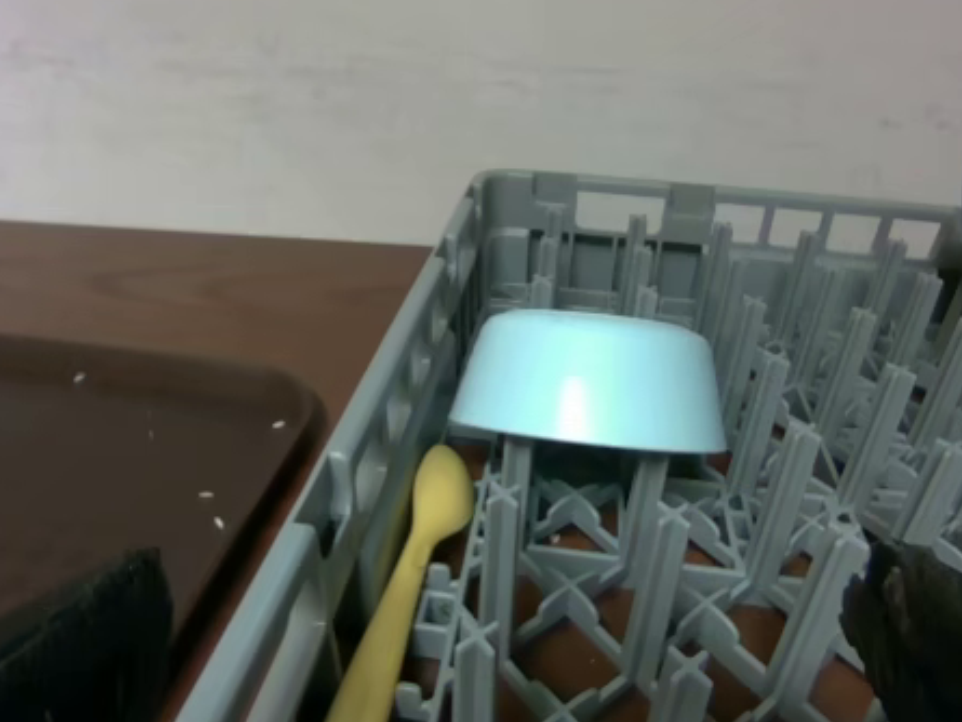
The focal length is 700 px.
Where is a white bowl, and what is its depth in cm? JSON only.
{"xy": [582, 379], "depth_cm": 25.4}
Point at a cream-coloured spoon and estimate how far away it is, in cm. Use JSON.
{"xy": [444, 489], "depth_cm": 30.2}
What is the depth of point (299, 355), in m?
0.455
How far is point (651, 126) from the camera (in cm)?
55.7
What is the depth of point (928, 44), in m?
0.519
